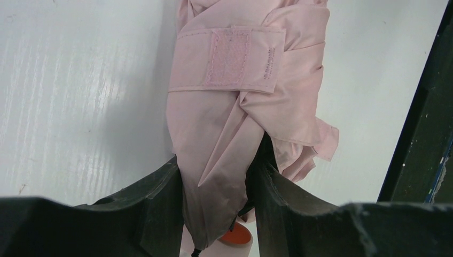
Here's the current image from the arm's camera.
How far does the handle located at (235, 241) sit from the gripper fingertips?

5.0 cm

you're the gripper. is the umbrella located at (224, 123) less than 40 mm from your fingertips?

no

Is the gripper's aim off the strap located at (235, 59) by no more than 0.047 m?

no

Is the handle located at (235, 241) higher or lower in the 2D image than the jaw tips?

lower

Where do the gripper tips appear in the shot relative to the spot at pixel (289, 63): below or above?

below

